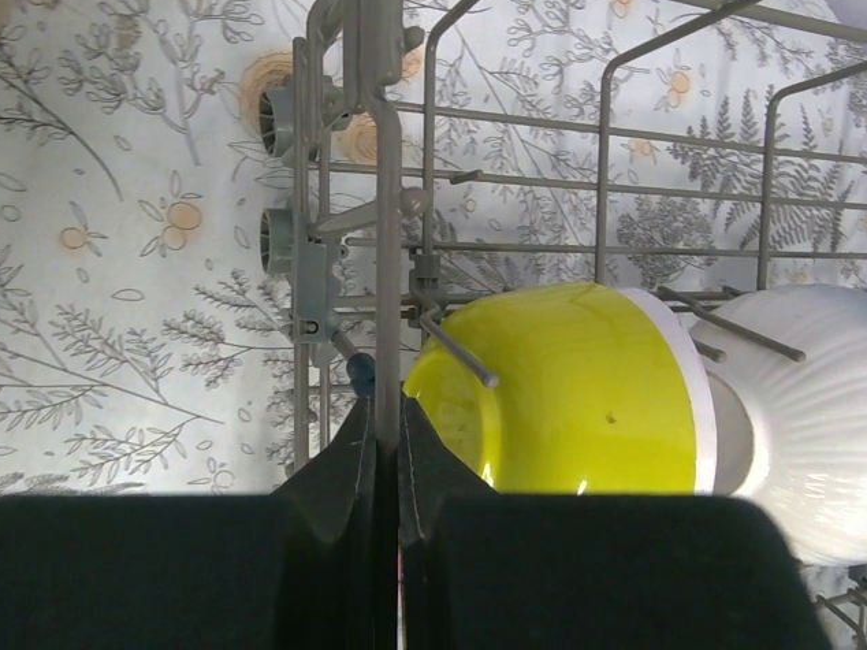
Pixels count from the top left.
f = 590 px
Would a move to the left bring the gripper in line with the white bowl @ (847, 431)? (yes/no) no
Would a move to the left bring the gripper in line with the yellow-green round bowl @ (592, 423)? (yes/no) no
